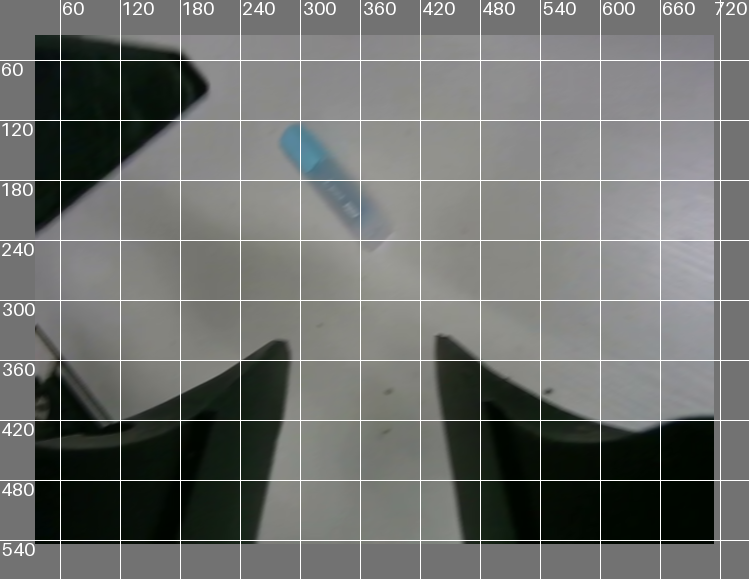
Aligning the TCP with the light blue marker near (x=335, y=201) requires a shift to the left.
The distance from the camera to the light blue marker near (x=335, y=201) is 314 mm.
